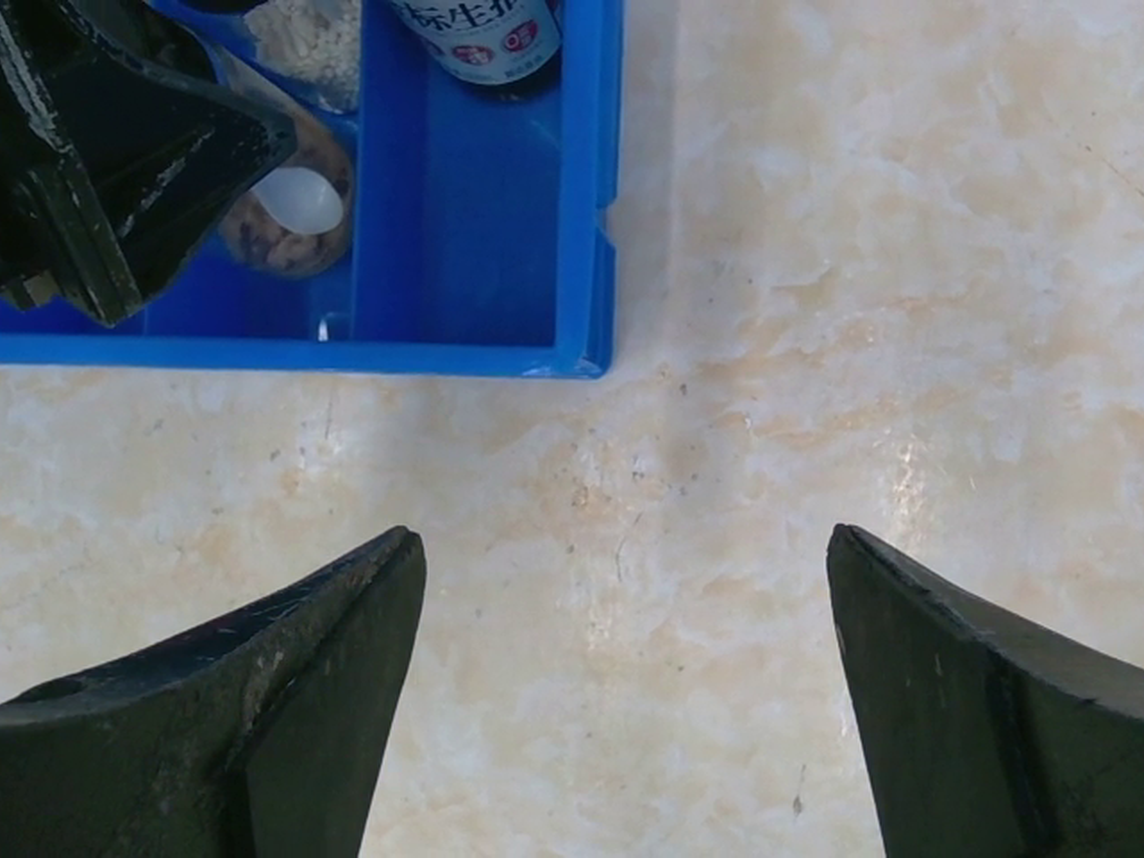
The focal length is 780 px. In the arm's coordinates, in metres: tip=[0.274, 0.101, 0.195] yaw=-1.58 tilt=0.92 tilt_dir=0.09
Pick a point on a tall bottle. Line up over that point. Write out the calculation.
Tall bottle: pixel (490, 40)
Spot straight below the gripper: (689, 499)
Gap right in the picture ≈ -0.066 m
Gap up in the picture ≈ 0.163 m
Picture right, in the arm's axes = (cos(yaw), sin(yaw)) = (cos(-1.58), sin(-1.58)) = (-0.009, -1.000)
Picture up, in the arm's axes = (-sin(yaw), cos(yaw)) = (1.000, -0.009)
Move = gap right × picture right + gap up × picture up = -0.066 × (-0.009, -1.000) + 0.163 × (1.000, -0.009) = (0.164, 0.065) m
Target = tip + move = (0.274, 0.101) + (0.164, 0.065) = (0.438, 0.166) m
Length of the move = √(0.164² + 0.065²) = 0.176 m
Lined up before the move (within 0.02 m)? 0.176 ≥ 0.02, so no
